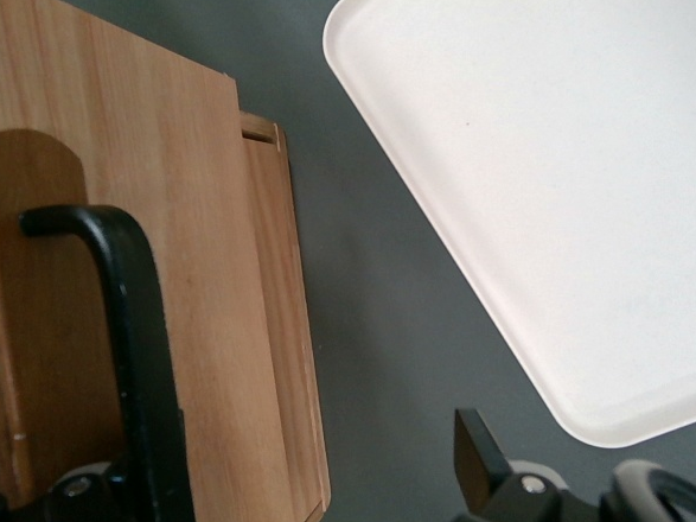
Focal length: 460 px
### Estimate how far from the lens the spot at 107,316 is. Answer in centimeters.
That's 11.2cm.

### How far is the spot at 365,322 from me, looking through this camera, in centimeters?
Somewhere near 38.9cm.

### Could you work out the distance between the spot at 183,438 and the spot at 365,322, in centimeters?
27.3cm or so.

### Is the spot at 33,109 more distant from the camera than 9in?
no

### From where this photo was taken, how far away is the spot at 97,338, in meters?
The spot at 97,338 sits about 0.145m away.

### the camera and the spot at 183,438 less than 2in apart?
no

